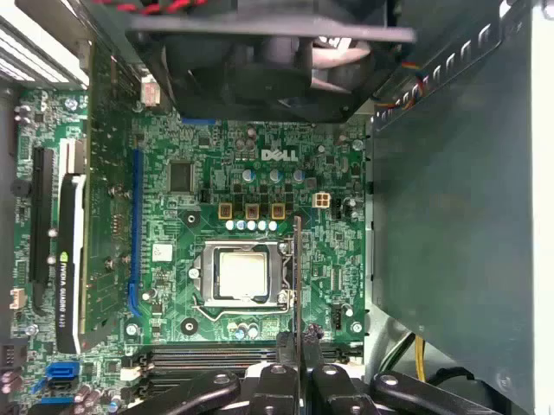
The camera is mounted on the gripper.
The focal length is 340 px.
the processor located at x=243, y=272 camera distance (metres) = 0.24
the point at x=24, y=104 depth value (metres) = 0.24
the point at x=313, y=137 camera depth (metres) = 0.25
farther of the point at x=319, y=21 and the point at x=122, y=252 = point at x=122, y=252
